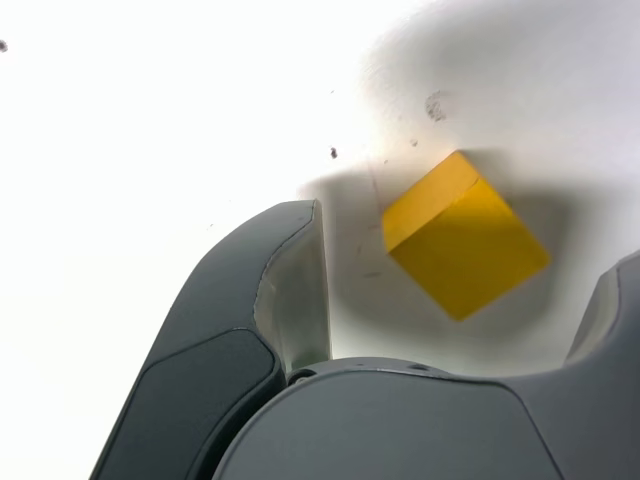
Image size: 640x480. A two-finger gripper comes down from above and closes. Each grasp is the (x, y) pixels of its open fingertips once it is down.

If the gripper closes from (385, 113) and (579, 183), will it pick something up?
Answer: No

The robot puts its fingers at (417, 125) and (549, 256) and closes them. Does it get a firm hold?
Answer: Yes

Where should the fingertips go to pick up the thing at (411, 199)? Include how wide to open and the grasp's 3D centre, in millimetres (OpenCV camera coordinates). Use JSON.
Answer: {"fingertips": [[378, 253], [505, 161]], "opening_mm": 61, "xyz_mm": [49, -12, 157]}

